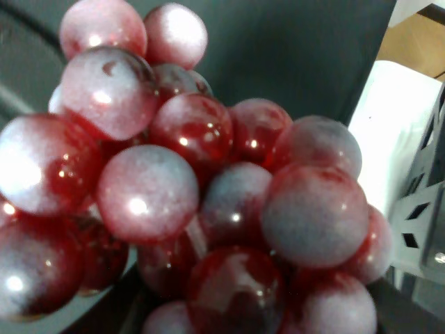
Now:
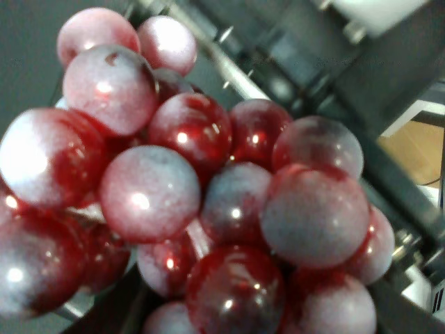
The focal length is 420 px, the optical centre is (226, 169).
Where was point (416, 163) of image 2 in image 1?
[413, 62]
